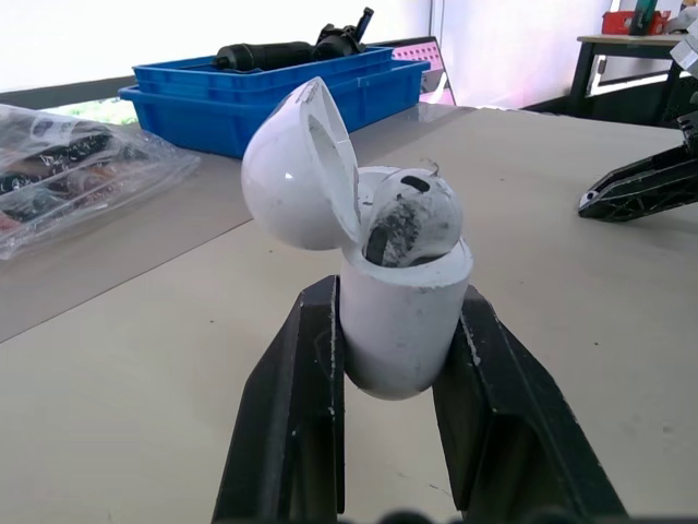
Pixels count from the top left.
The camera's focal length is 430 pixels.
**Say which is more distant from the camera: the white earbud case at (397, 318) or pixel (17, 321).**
pixel (17, 321)

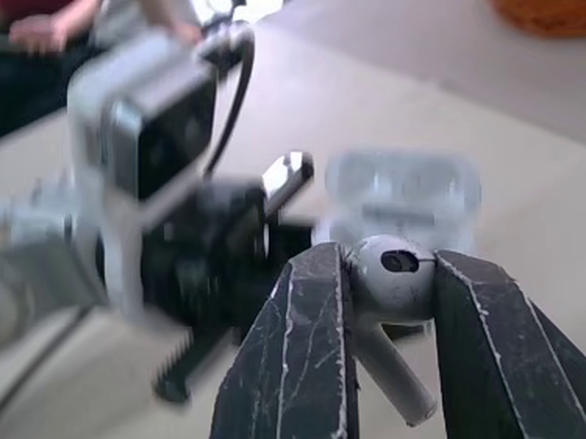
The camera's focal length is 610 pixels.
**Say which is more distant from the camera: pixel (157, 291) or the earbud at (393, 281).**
pixel (157, 291)

